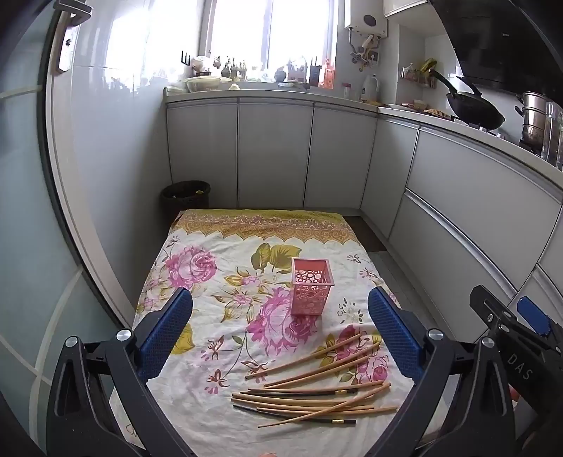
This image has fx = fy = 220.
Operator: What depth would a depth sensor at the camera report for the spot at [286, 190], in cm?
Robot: 128.3cm
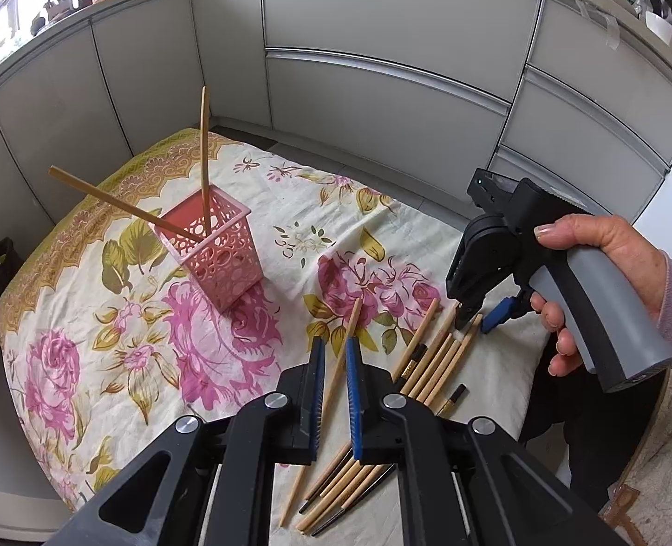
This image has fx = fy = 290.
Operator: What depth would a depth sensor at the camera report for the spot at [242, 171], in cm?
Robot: 42.9cm
